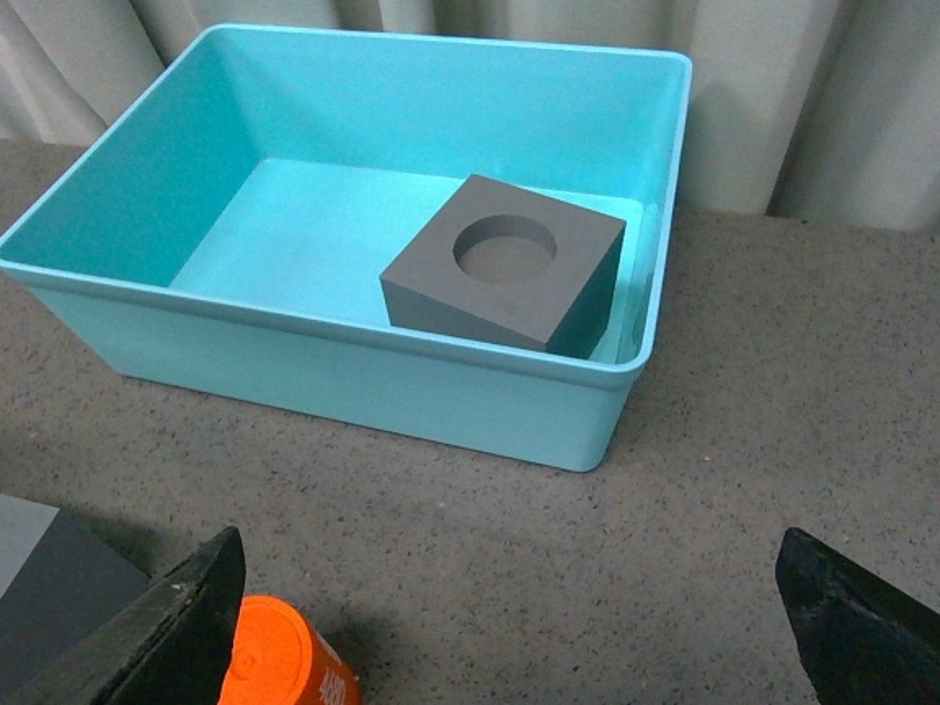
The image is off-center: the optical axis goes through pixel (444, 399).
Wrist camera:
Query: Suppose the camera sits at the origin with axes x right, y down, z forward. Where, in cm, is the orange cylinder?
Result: (-5.2, 9.2, 20.9)
